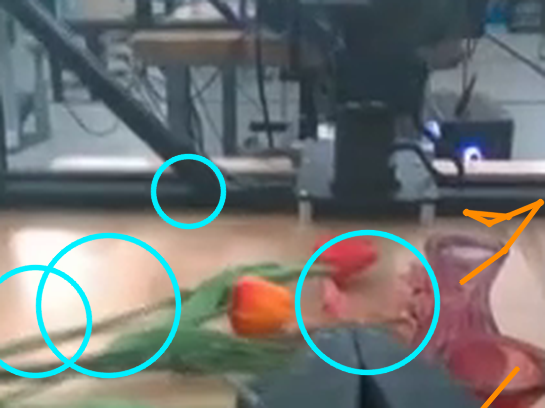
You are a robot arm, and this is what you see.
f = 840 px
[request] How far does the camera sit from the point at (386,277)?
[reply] around 61.3 centimetres
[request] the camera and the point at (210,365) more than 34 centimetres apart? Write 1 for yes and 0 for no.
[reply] 1
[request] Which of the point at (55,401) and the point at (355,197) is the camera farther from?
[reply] the point at (355,197)
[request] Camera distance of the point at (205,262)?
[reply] around 64.6 centimetres
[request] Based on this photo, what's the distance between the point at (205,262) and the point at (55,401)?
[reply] around 21.2 centimetres
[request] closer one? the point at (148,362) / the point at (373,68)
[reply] the point at (148,362)
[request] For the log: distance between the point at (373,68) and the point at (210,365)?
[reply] around 33.4 centimetres
